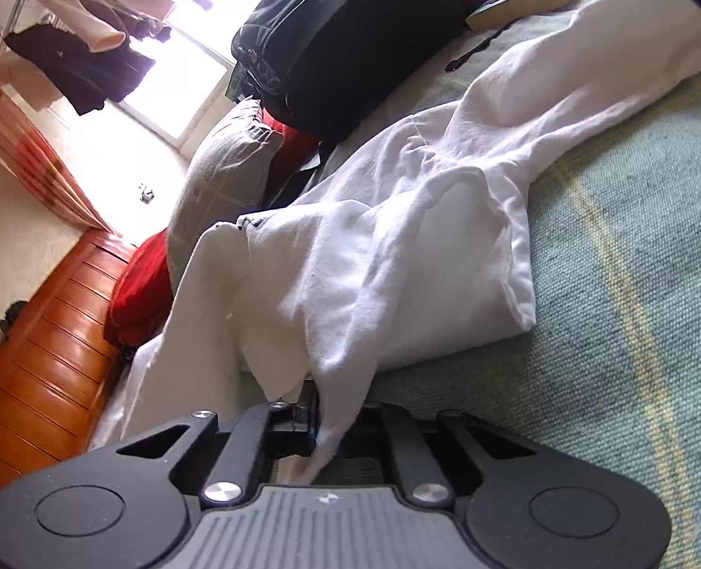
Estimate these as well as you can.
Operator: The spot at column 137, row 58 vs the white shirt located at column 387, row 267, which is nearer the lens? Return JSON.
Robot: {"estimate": "white shirt located at column 387, row 267"}
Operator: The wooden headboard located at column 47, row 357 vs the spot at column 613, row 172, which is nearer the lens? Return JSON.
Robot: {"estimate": "spot at column 613, row 172"}
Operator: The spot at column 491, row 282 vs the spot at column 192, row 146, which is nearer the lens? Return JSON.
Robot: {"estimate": "spot at column 491, row 282"}
